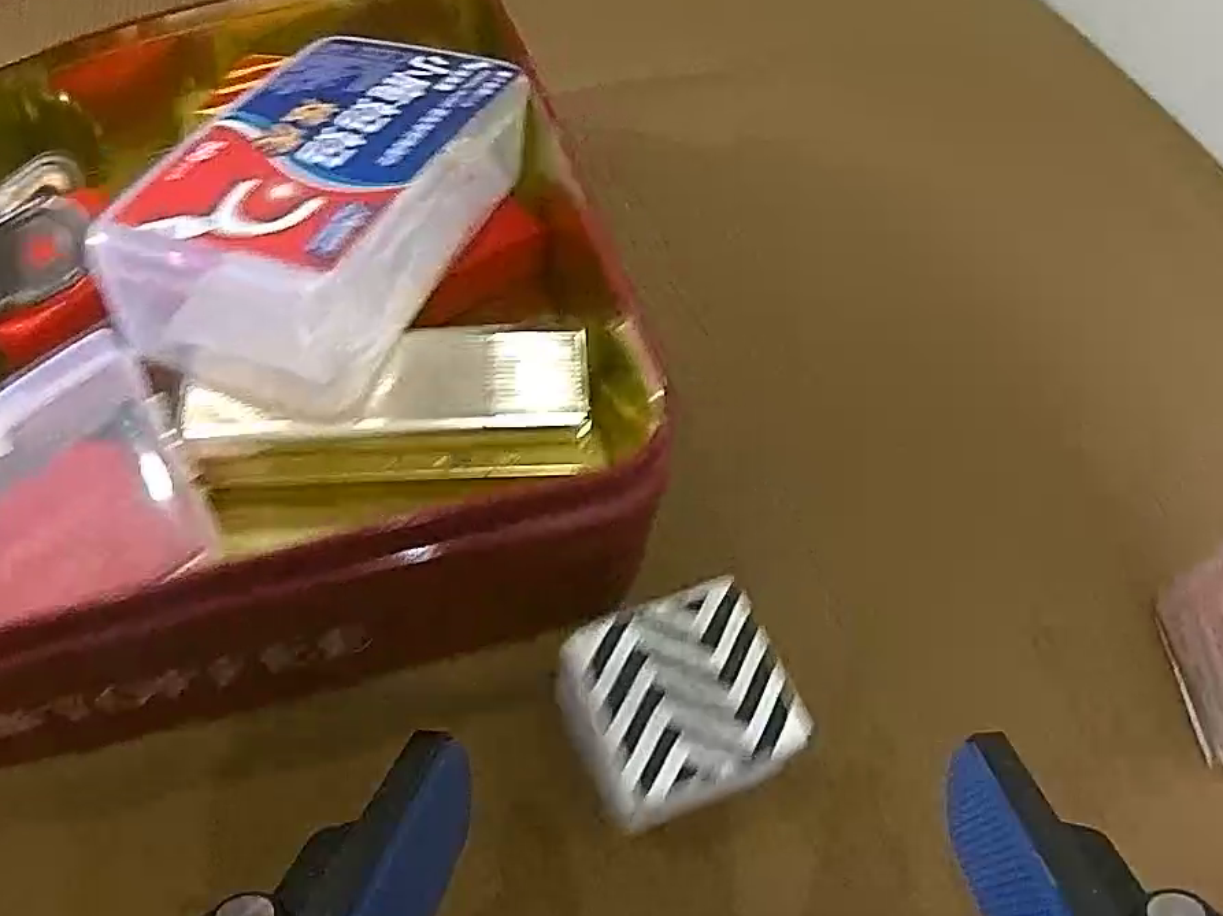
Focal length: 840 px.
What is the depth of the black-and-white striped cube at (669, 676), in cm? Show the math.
Actual size: about 3.5 cm
Opposite edges: (637, 605), (723, 797)
Size in pixels = sqrt((723 - 637)^2 + (797 - 605)^2) = 210 px
Depth = focal length * actual size / size in pixels = 840 * 3.5 / 210 = 14.0 cm
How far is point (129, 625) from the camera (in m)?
0.10
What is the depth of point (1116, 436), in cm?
21.4
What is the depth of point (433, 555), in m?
0.12
